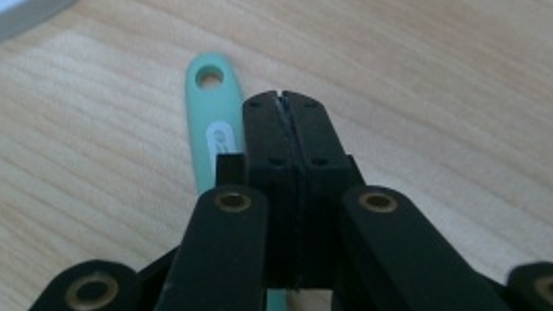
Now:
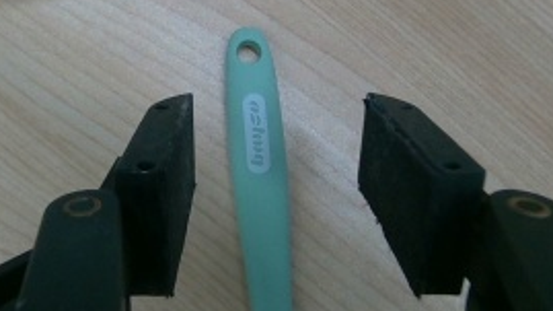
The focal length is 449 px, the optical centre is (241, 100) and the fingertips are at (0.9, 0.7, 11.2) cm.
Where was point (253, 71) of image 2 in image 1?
[216, 97]
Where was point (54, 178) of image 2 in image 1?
out of view
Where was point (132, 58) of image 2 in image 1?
[86, 106]
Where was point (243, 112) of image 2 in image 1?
[208, 144]
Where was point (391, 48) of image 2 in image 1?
[378, 53]
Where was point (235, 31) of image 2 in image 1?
[193, 60]
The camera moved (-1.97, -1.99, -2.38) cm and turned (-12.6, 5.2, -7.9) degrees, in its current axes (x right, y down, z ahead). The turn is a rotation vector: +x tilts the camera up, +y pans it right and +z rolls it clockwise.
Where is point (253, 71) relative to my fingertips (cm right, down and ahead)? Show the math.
Same point in image 1: (216, 97)
Lens distortion: small
With the camera's turn undone = (216, 97) rotated by (12.6, -5.2, 7.9) degrees = (181, -10)
Disparity in y = -10 - 71 = -81 px
Pixels from centre = -10 - 100 = -110 px
Depth = (focal length × move down - pixels from centre × move ahead) / disparity = (449 × (-1.99) - (-110) × (-2.38)) / (-81) = (-893.51 - 261.8) / (-81) = -1155.31 / (-81) = 14.3 cm
Right of the camera = (x - centre x) × depth / focal length = (253 - 241) × 14.3 / 449 = 0.4 cm
Down from the camera = (y - centre y) × depth / focal length = (71 - 100) × 14.3 / 449 = -0.9 cm
Offset = (right, down, depth) - fingertips = (0.4, -0.9, 14.3) - (0.9, 0.7, 11.2) = (-0.5, -1.6, 3.1) cm
Would closing now pinch that exact spot? no
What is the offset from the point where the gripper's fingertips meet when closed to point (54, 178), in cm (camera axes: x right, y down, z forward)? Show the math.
Same point in image 1: out of view, so can't triangulate
Depth by eye ≈ 14.1 cm
Right of the camera = (x - centre x) × depth / focal length = (54 - 241) × 14.1 / 449 = -5.9 cm
Down from the camera = (y - centre y) × depth / focal length = (178 - 100) × 14.1 / 449 = 2.4 cm
Offset = (right, down, depth) - fingertips = (-5.9, 2.4, 14.1) - (0.9, 0.7, 11.2) = (-6.8, 1.7, 2.9) cm
Would closing now pinch that exact spot? no
